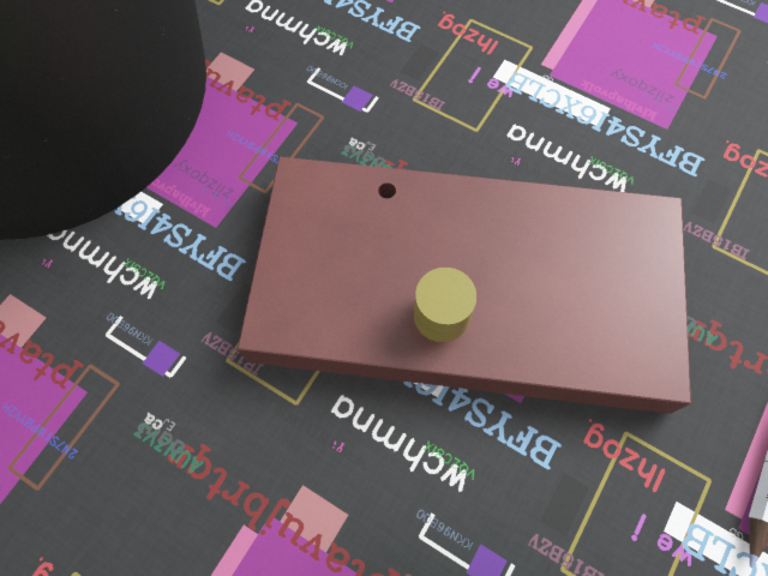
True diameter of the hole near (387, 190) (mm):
8
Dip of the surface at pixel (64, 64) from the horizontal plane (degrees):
86
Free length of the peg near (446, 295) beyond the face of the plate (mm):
22
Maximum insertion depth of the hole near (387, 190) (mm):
11
